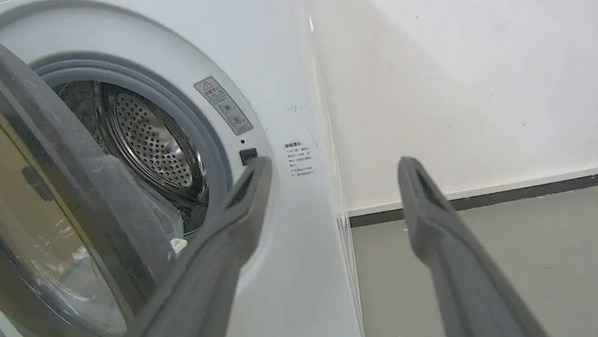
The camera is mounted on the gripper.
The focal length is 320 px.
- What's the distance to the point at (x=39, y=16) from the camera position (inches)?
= 15.0
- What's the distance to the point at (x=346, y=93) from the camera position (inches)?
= 34.2
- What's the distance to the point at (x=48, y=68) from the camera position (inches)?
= 15.9
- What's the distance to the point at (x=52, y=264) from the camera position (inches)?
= 20.2
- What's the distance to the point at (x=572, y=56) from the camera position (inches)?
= 30.3
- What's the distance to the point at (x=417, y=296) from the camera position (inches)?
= 29.3
